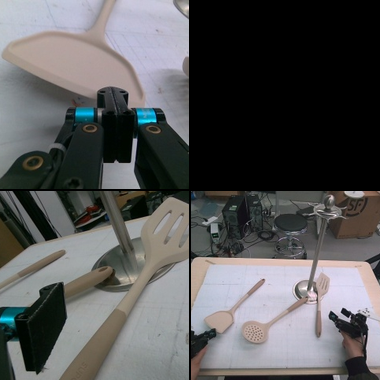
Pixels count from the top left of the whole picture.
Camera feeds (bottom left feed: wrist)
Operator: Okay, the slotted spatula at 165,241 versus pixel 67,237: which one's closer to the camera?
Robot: slotted spatula at 165,241
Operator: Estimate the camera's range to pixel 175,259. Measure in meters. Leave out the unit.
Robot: 0.215
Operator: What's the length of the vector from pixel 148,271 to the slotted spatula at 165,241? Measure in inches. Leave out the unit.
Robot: 2.1
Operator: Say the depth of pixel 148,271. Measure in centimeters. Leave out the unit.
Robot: 21.0
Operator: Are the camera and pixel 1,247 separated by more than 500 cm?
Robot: nope
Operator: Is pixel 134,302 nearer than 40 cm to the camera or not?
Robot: yep
